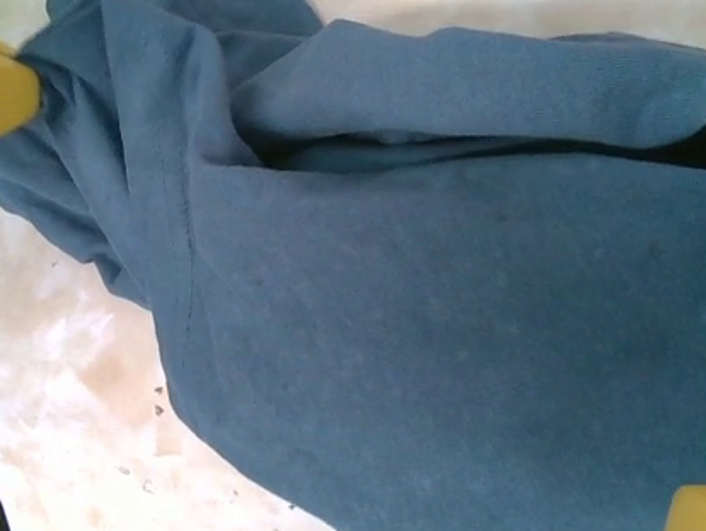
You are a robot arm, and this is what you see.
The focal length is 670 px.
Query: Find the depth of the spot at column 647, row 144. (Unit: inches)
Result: 6.4 in
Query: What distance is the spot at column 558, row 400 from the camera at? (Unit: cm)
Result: 16.6 cm
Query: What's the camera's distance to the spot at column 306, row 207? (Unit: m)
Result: 0.189 m
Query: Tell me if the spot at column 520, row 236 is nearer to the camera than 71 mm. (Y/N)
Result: N
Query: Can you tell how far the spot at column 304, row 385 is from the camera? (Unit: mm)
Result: 197 mm
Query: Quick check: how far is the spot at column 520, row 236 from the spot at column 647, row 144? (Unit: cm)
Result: 3.7 cm
